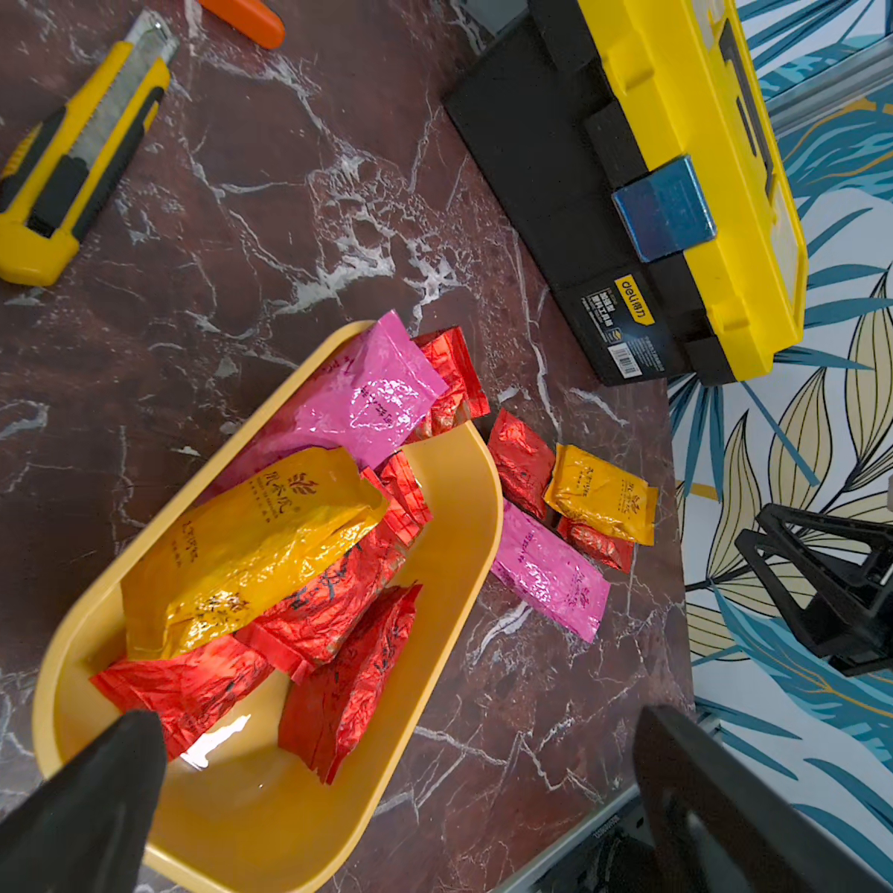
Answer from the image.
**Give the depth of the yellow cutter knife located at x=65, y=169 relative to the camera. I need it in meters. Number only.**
0.223

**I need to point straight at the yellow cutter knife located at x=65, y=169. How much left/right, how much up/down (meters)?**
0.148 to the left / 0.090 up

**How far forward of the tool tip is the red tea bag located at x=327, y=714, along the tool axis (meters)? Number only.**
0.106

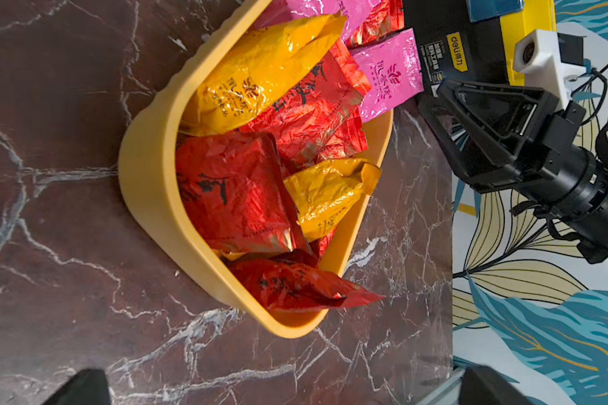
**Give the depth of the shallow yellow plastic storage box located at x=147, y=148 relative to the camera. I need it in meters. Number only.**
0.170

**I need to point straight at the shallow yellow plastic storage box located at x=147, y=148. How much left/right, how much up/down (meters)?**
0.061 to the left / 0.019 up

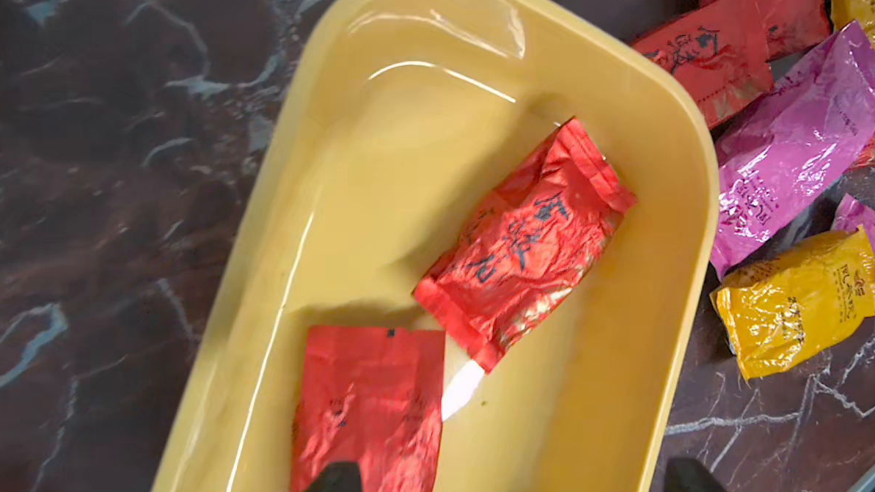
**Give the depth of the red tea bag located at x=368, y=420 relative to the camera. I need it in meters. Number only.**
0.189

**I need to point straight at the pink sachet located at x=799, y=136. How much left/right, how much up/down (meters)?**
0.150 to the right / 0.000 up

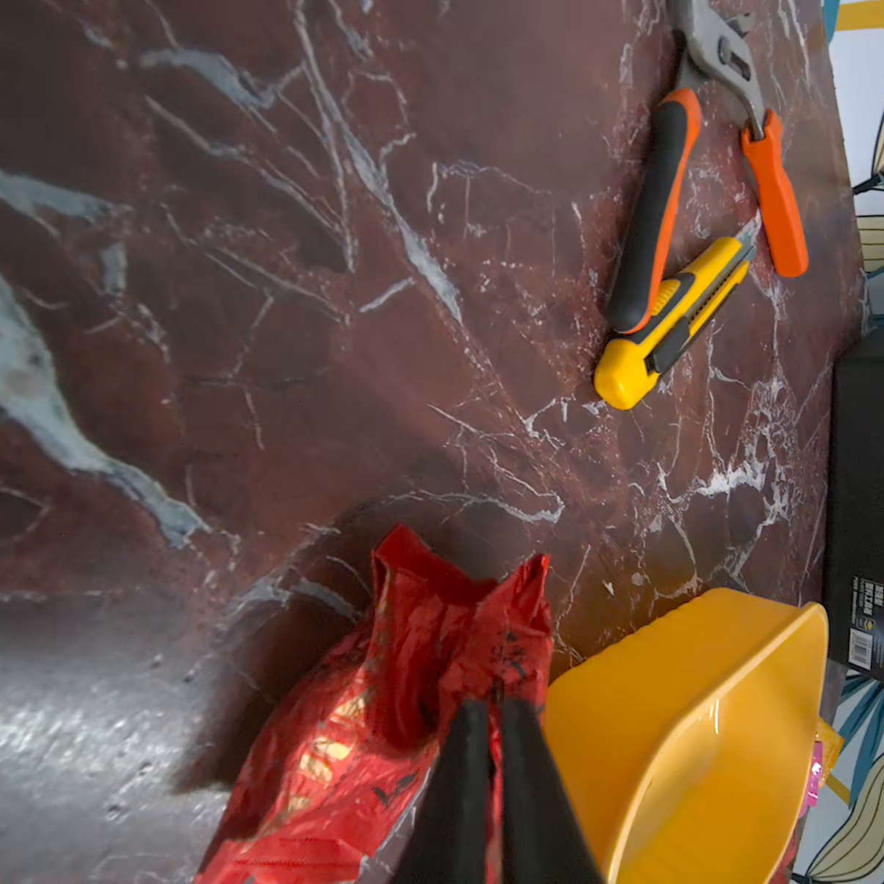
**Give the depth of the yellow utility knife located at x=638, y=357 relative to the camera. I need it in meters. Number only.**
0.224

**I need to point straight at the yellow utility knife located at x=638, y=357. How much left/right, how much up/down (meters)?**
0.066 to the right / 0.018 up

